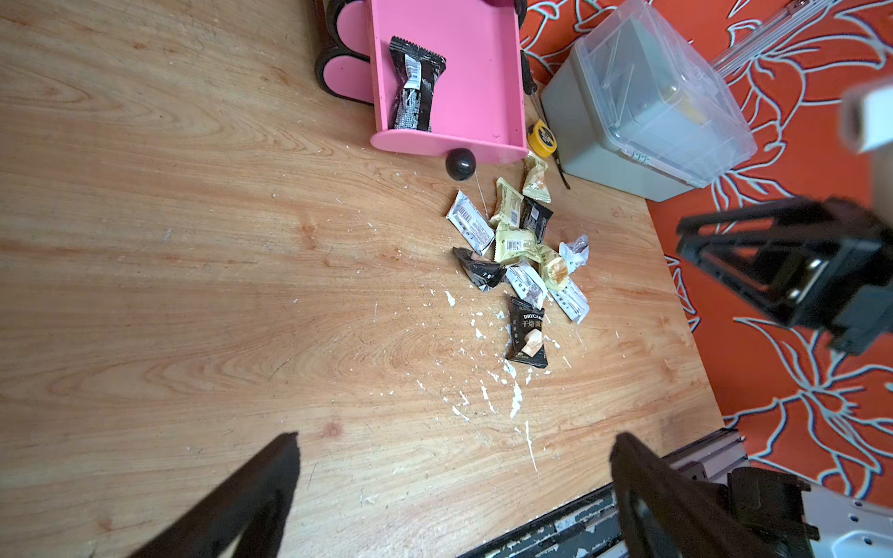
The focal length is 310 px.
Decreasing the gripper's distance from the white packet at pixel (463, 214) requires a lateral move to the right.
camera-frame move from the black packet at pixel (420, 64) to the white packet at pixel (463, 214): 0.047 m to the right, 0.122 m down and 0.095 m forward
